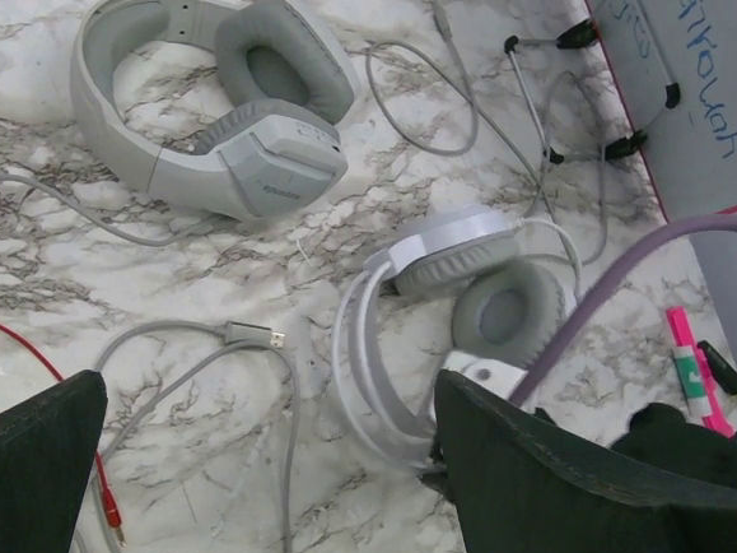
[request] which way do i move the gripper sideways to get away from the white headset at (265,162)?
[reply] right
[request] On screen, is the white headset positioned down or up compared with the ear cup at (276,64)?
[reply] down
[request] If the gripper moves 300 mm forward, will its fingertips undershoot the white headset? Answer yes or no.
[reply] No
